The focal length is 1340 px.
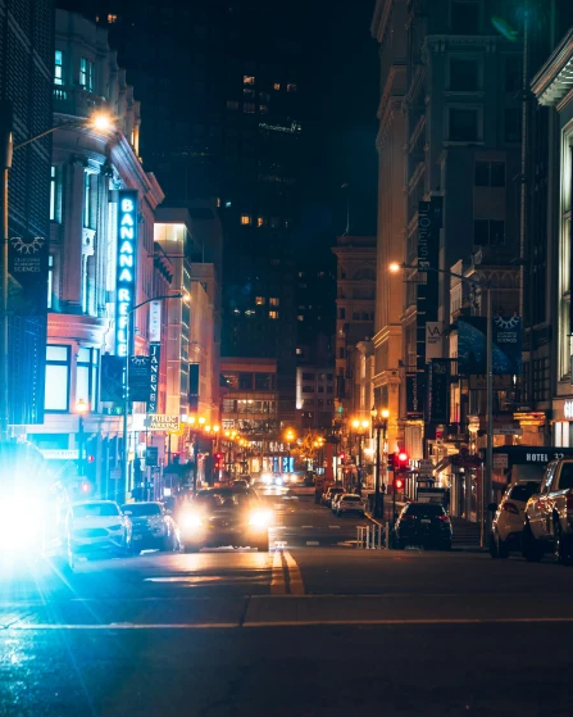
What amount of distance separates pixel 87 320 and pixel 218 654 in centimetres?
6449

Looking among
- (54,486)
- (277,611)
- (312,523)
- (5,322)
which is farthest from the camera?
(312,523)

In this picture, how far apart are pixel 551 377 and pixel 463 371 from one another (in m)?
6.42

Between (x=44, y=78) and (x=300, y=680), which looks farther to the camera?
(x=44, y=78)

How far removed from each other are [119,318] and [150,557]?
4848 cm

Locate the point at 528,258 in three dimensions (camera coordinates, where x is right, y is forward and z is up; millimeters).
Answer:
(12323, 68211, 5085)

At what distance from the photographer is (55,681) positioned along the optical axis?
10.3 m

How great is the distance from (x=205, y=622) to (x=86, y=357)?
2485 inches

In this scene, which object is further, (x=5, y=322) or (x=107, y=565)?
(x=5, y=322)

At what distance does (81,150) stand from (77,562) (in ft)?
170

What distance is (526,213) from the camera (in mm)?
69604

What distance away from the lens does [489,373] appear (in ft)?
163

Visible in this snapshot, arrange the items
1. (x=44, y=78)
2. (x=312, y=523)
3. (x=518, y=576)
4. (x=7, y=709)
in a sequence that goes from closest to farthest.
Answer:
1. (x=7, y=709)
2. (x=518, y=576)
3. (x=44, y=78)
4. (x=312, y=523)

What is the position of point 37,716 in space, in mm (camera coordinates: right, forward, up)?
(-1678, 9031, -2414)

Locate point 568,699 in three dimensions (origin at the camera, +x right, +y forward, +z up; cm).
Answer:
(196, 932, -237)

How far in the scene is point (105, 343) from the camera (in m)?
80.0

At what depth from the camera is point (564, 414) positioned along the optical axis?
5903 centimetres

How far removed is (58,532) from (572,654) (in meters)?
13.8

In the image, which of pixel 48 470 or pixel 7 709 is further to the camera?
pixel 48 470

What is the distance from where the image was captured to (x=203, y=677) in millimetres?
10373

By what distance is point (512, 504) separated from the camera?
30343 millimetres

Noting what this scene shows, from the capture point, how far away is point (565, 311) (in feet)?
200

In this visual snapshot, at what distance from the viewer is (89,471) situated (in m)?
72.3
